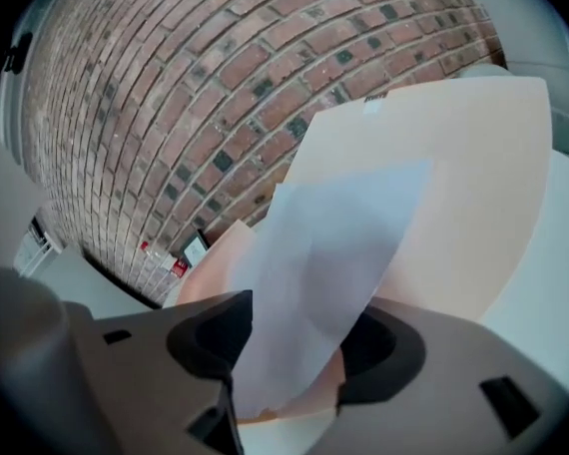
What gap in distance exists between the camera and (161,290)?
2.404ft

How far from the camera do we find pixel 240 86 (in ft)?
0.734

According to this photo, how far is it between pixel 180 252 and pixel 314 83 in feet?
2.171

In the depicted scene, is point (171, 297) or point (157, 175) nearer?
point (157, 175)

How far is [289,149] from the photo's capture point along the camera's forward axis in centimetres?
30.4

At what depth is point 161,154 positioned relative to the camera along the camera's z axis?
0.978 feet

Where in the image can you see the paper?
(331, 267)

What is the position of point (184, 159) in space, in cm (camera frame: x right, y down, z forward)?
(-24.8, -16.5, 31.2)

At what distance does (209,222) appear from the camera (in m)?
0.426

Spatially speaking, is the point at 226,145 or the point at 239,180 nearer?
the point at 226,145

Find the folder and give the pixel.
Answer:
(471, 188)

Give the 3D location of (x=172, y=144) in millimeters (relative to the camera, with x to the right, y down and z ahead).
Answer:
(-274, -197, 286)

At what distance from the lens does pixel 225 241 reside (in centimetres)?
33.7

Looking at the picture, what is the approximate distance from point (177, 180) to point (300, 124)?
1.119ft

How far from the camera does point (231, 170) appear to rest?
0.333 meters

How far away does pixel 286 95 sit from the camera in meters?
0.237

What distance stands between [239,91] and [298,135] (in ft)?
0.510

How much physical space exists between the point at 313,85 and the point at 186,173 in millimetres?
358
